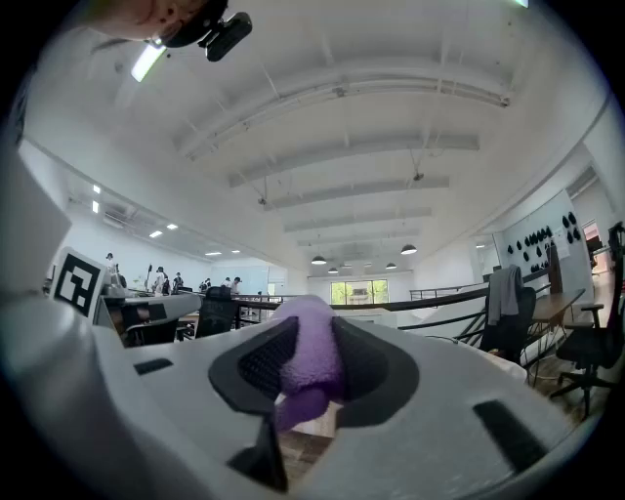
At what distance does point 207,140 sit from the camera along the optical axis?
180.9cm

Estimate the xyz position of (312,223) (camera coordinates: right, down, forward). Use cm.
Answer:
(-8.1, -85.1, 544.7)

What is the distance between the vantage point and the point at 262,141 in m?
2.258

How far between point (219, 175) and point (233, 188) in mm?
504

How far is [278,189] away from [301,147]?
145.1 cm

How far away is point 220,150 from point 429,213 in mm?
6162

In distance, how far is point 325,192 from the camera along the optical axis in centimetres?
392.1

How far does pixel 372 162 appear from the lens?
9.205 feet

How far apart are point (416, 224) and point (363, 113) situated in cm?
461.3

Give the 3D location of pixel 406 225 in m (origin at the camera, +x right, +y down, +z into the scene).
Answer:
(3.536, -0.794, 5.067)

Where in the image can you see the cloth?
(309,363)

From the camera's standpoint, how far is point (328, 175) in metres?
3.249

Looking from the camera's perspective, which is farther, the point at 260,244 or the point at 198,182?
the point at 260,244

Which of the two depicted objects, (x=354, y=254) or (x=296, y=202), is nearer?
(x=296, y=202)

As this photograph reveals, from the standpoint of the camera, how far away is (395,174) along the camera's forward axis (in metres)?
3.088

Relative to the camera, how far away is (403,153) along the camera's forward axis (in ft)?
7.819

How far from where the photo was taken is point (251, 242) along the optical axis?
4193 millimetres
